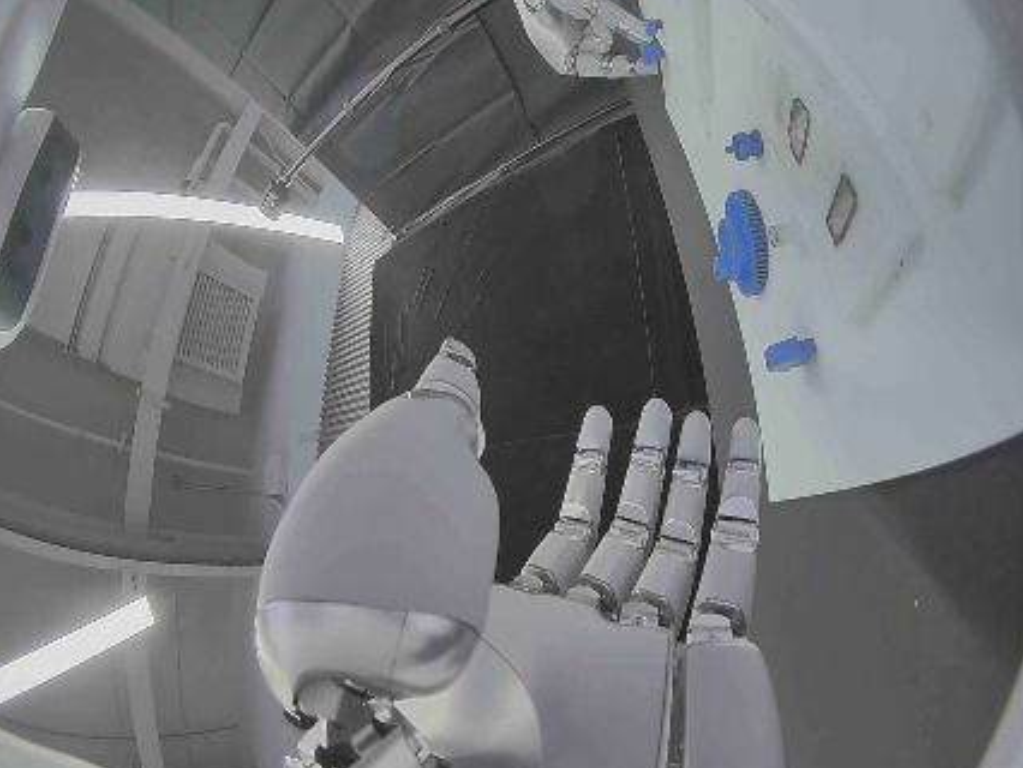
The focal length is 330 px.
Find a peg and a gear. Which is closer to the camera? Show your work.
Peg: pixel (788, 356), depth ~ 11.8 cm
Gear: pixel (740, 246), depth ~ 16.8 cm
Depths: 11.8 < 16.8
Closer to the camera: peg
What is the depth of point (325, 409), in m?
2.060
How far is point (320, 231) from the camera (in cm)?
168.7
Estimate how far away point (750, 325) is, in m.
0.204
